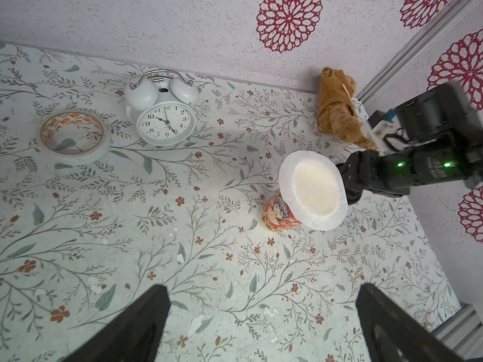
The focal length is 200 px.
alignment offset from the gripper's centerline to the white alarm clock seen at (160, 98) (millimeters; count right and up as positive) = (-169, 50)
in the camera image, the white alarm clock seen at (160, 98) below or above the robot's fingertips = above
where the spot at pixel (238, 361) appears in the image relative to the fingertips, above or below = below
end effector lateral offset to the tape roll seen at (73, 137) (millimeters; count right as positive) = -337
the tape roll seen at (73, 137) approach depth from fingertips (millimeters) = 284
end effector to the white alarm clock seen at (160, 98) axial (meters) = 0.277
